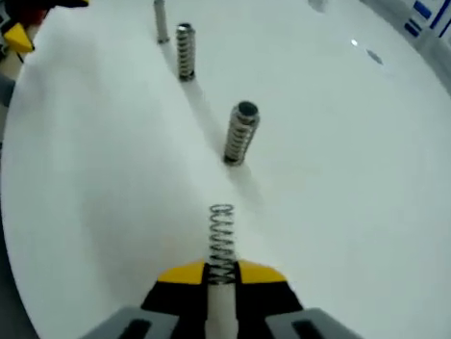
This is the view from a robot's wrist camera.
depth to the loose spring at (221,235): 13.0 centimeters
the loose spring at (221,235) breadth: 1.7 centimeters
